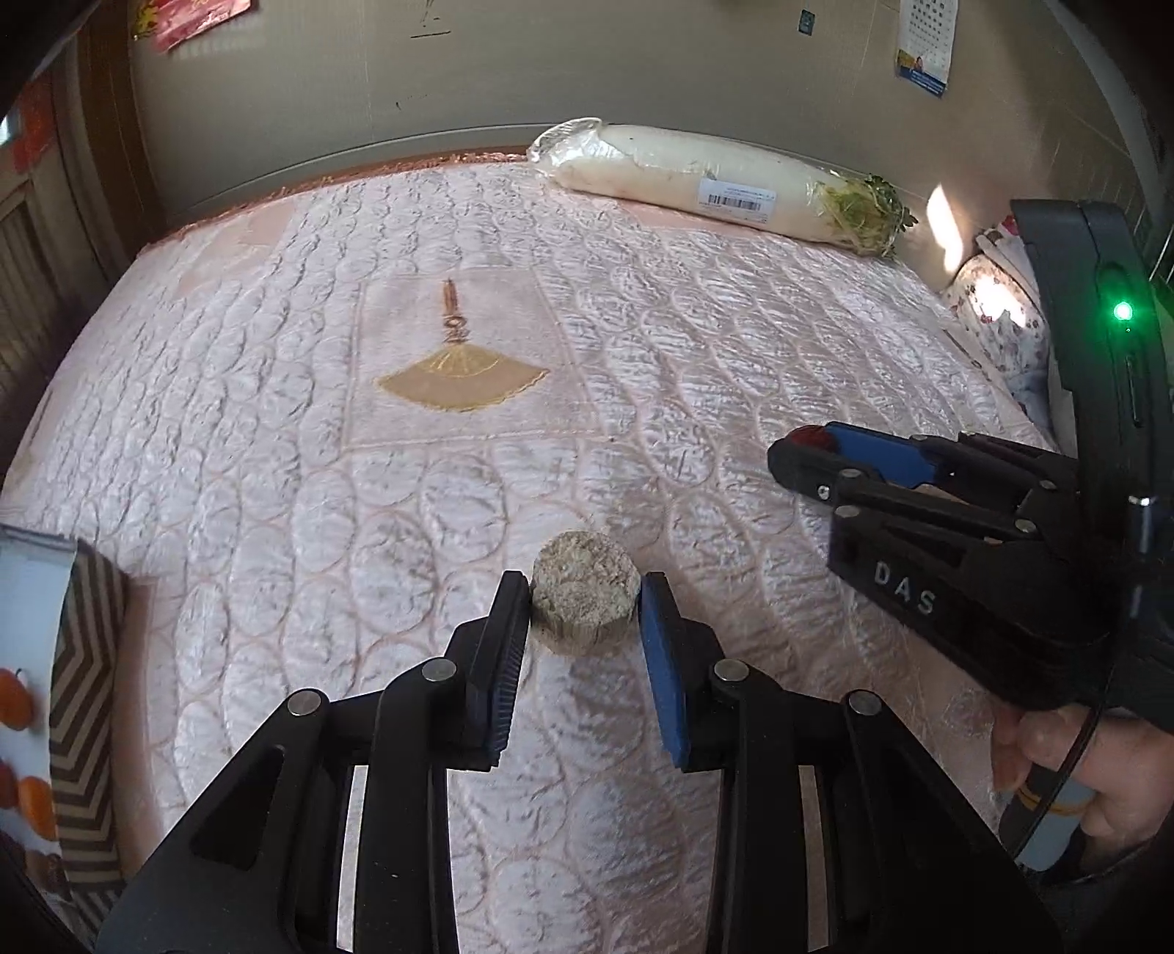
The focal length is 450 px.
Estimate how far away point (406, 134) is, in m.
0.454
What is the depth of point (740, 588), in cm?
14.7
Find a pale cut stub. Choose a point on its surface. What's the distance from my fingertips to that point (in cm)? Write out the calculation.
Where the fingertips would meet: pixel (579, 597), depth ≈ 13.1 cm
Pale cut stub: pixel (584, 602), depth ≈ 11.2 cm
Ahead = object depth - fingertip depth = 11.2 - 13.1 = -1.9 cm
Right of the fingertips ≈ 0.1 cm
Down from the fingertips ≈ -0.4 cm
Straight-line distance = √(ahead² + right² + down²) = √((-1.9)² + 0.1² + (-0.4)²) = 1.9 cm
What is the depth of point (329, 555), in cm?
14.0
